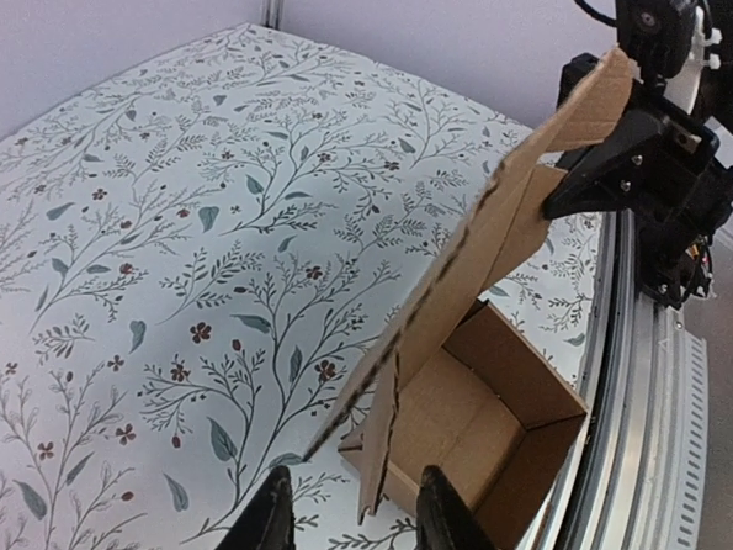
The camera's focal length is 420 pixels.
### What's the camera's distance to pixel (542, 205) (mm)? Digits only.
191

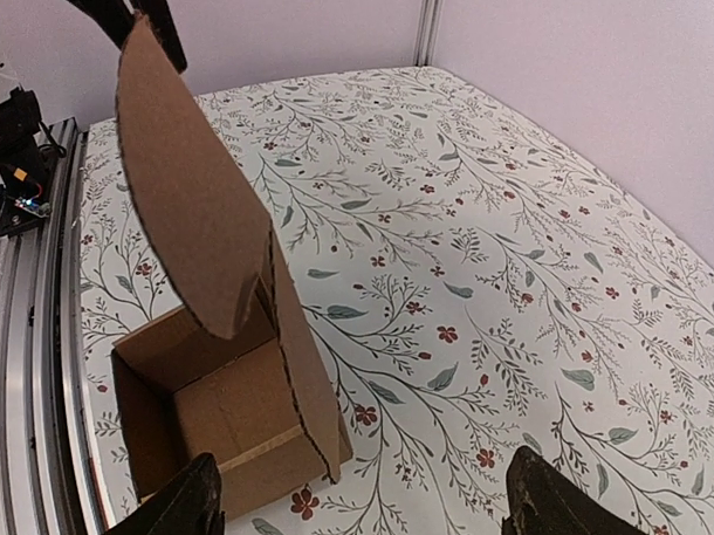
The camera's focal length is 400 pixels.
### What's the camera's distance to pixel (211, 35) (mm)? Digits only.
579

